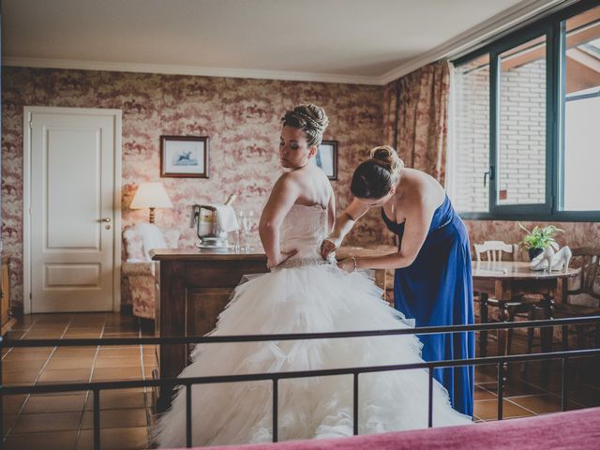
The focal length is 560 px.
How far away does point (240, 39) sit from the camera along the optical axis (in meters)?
5.65

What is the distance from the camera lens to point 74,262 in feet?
21.2

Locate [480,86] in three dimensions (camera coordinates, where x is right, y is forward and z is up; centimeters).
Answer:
(189, 588, 145)

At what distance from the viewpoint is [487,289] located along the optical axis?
12.9ft

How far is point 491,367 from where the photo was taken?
4.21 metres

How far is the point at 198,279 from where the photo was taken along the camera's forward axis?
3078mm

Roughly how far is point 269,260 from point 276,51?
14.2ft

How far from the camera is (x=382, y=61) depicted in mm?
6469

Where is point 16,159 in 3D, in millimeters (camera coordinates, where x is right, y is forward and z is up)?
(-3195, 6336, 734)

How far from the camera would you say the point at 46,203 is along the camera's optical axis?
639 cm

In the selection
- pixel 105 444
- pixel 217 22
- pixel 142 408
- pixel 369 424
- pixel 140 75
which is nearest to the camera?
pixel 369 424

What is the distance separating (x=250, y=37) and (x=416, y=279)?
3.92 m

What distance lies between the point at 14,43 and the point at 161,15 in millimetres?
1899

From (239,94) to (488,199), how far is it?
3.21m

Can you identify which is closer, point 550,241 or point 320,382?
point 320,382

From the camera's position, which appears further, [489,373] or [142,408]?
[489,373]

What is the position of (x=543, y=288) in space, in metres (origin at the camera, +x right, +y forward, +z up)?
(1.68, 3.88, -0.44)

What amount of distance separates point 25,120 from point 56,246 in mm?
1452

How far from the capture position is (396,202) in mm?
2344

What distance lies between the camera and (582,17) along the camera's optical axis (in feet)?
15.0

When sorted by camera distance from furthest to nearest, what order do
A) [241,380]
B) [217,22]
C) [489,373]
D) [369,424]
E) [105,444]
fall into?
1. [217,22]
2. [489,373]
3. [105,444]
4. [369,424]
5. [241,380]

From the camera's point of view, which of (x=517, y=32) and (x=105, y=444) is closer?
(x=105, y=444)

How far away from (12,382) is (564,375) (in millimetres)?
3414
